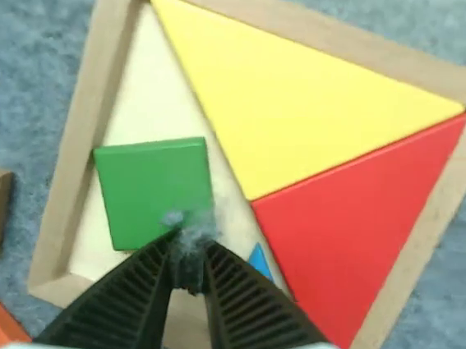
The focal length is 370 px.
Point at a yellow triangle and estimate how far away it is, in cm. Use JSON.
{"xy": [293, 111], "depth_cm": 10.8}
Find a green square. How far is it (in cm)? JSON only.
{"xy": [150, 179], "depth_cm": 11.7}
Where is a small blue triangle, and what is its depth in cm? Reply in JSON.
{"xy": [256, 256], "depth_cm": 12.4}
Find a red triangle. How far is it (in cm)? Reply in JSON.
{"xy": [337, 227], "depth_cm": 11.6}
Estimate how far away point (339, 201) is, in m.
0.114
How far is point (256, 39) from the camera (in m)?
0.105
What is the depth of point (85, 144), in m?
0.117
